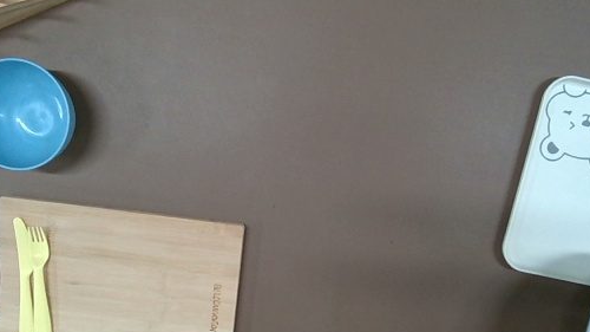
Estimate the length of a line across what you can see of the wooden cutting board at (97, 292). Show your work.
Actual span ≈ 32.4 cm
Edge pixels: (0, 281), (235, 308)
Span in pixels = √((235 - 0)² + (308 - 281)²) = 237 px
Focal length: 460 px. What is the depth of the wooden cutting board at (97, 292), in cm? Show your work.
Depth = focal length × actual span / span in pixels = 460 × 32.4 / 237 = 62.9 cm
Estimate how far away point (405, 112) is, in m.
0.605
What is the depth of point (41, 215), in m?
0.610
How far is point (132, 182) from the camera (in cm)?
61.5
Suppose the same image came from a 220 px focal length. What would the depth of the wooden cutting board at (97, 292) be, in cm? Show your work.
Depth = focal length × actual span / span in pixels = 220 × 32.4 / 237 = 30.1 cm
